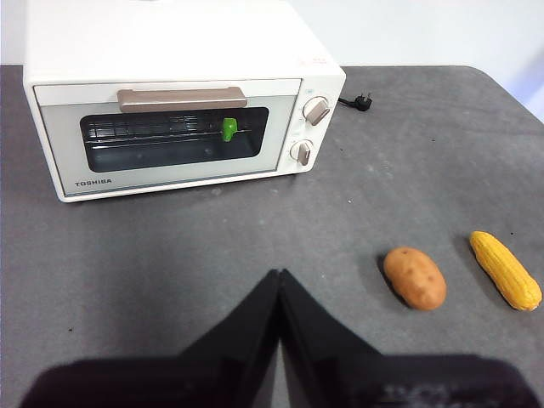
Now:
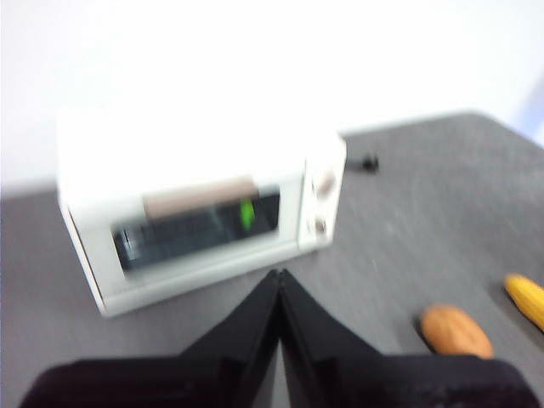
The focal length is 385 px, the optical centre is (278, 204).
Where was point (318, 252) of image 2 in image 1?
[295, 181]
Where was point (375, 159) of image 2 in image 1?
[368, 97]
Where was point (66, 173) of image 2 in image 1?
[33, 42]
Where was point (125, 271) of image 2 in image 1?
[90, 161]
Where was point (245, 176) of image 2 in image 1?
[233, 85]
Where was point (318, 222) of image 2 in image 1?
[302, 149]
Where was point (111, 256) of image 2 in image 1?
[76, 141]
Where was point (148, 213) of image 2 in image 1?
[122, 105]
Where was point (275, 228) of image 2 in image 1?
[257, 147]
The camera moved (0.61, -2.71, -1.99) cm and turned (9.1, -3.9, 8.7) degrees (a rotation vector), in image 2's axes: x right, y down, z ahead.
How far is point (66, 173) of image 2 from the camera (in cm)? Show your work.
Same point in image 1: (33, 42)
Lens distortion: small
Without the rotation = (33, 42) rotated by (-9.1, 3.9, -8.7) degrees = (63, 148)
Shift in y = 148 - 173 = -25 px
Pixels from centre = 148 - 204 = -56 px
Depth = (focal length × move down - pixels from centre × move ahead) / shift = (385 × (-2.71) - (-56) × (-1.99)) / (-25) = (-1043.35 - 111.44) / (-25) = -1154.79 / (-25) = 46.2 cm
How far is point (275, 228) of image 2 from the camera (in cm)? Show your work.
Same point in image 1: (257, 147)
Lens distortion: small
Without the rotation = (257, 147) rotated by (-9.1, 3.9, -8.7) degrees = (280, 210)
Shift in y = 210 - 228 = -18 px
Pixels from centre = 210 - 204 = 6 px
Depth = (focal length × move down - pixels from centre × move ahead) / shift = (385 × (-2.71) - 6 × (-1.99)) / (-18) = (-1043.35 - (-11.94)) / (-18) = -1031.41 / (-18) = 57.3 cm
